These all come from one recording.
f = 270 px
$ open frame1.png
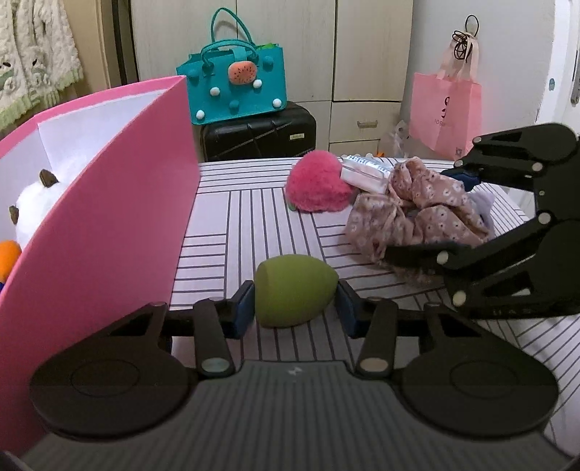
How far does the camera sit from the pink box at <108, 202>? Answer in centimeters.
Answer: about 9 cm
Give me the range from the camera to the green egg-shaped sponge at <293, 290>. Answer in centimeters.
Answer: about 13 cm
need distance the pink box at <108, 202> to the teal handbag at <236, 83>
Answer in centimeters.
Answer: about 67 cm
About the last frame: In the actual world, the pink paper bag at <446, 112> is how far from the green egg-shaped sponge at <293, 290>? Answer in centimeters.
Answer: about 86 cm
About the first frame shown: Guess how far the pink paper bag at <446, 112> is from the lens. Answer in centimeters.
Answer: about 72 cm
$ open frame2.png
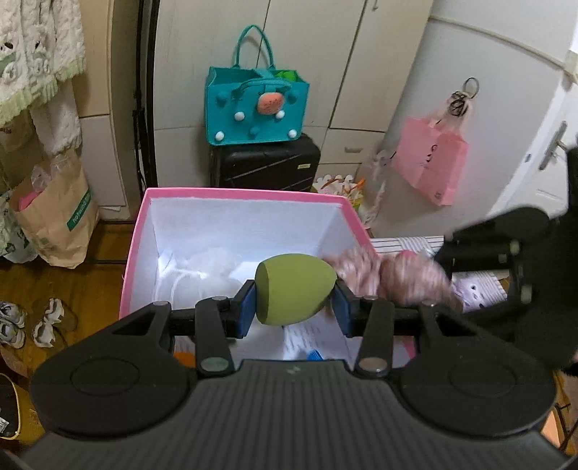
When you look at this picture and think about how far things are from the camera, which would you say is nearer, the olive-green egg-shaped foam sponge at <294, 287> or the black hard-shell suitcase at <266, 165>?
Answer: the olive-green egg-shaped foam sponge
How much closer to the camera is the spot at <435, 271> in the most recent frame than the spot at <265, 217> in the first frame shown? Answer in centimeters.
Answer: 8 cm
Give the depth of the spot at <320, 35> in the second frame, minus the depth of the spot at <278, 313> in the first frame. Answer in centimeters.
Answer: 64 cm
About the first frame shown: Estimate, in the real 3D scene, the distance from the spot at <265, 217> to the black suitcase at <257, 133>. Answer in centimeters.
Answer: about 59 cm
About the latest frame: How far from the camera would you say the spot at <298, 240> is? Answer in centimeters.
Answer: about 31 cm
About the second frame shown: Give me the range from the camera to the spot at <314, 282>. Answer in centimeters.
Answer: about 14 cm
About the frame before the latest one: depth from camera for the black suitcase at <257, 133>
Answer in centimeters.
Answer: about 75 cm
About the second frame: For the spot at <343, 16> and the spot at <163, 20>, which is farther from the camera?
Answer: the spot at <343, 16>
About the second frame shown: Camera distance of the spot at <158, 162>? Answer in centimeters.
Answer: about 88 cm
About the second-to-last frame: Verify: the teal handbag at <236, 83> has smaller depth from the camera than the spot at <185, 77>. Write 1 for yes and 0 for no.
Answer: 0
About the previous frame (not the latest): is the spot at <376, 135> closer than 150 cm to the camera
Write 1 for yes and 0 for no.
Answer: 1
